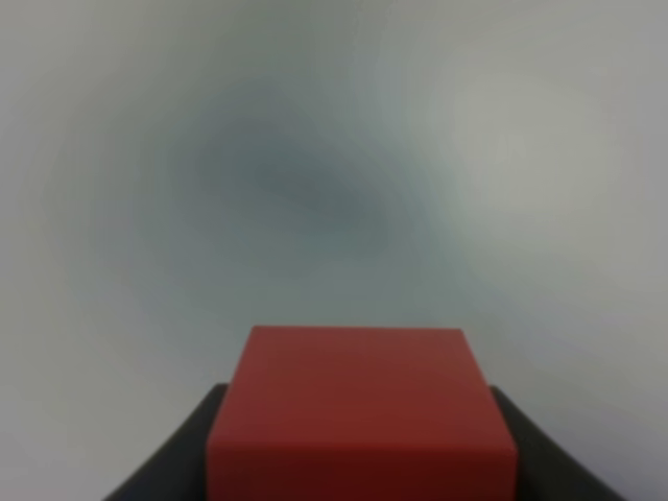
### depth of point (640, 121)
roughly 29.5 centimetres

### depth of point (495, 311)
roughly 32.5 centimetres

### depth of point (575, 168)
roughly 30.3 centimetres

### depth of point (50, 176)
roughly 31.3 centimetres

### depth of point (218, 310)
roughly 33.3 centimetres

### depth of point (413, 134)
roughly 30.0 centimetres

